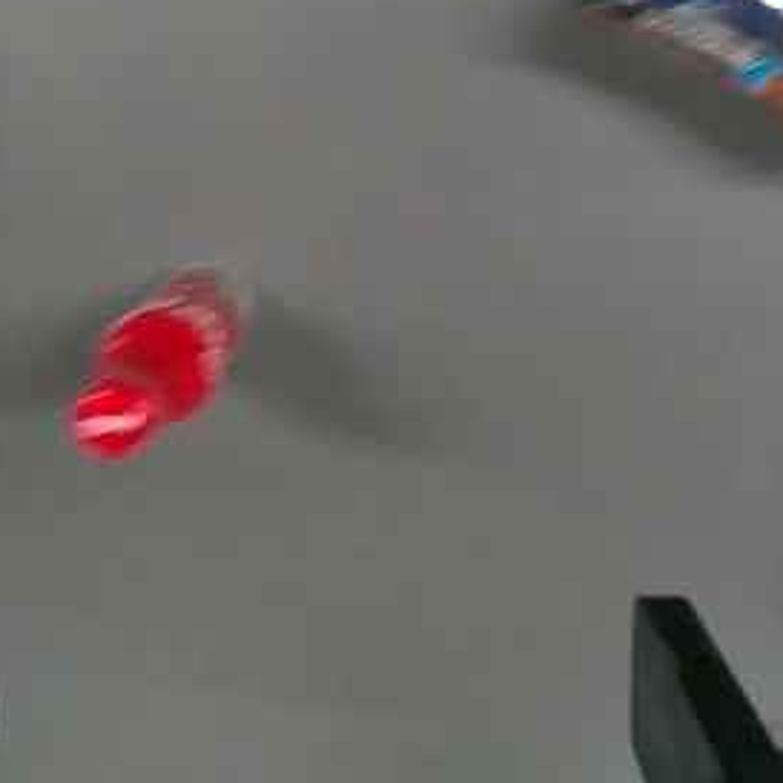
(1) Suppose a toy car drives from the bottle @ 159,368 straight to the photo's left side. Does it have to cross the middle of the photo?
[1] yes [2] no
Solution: [2]
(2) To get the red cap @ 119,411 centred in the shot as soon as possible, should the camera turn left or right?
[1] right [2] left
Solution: [2]
